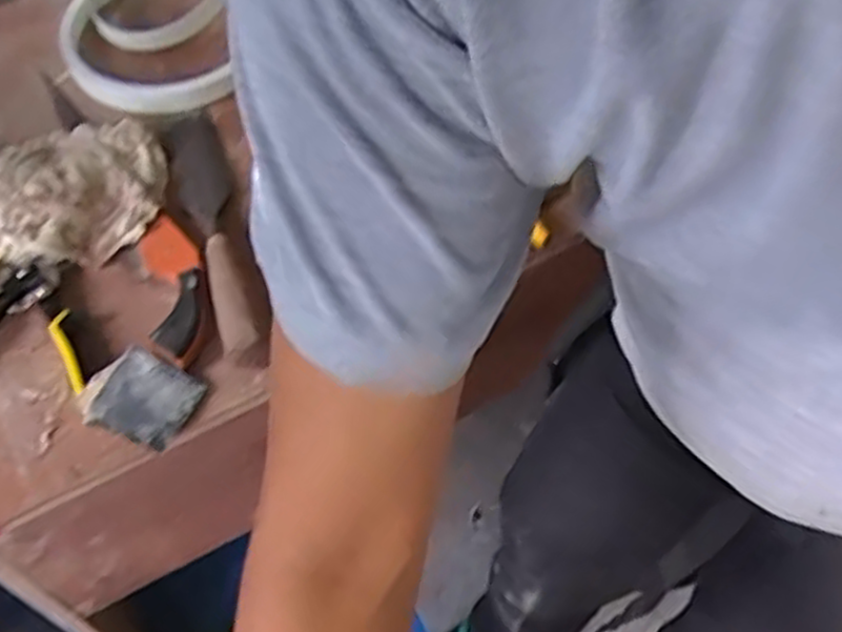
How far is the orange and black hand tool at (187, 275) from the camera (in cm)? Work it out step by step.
Edges: (165, 212), (185, 368)
Real size parallel to the image plane ≈ 13.6 cm
Size in pixels = √((185 − 165)² + (368 − 212)²) = 157 px
Focal length ≈ 790 px
Distance = focal length × real size / size in pixels = 790 × 13.6 / 157 = 68.4 cm
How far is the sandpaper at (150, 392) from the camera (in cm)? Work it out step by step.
Edges: (96, 375), (187, 426)
Real size parallel to the image plane ≈ 8.5 cm
Size in pixels = √((187 − 96)² + (426 − 375)²) = 104 px
Distance = focal length × real size / size in pixels = 790 × 8.5 / 104 = 64.6 cm
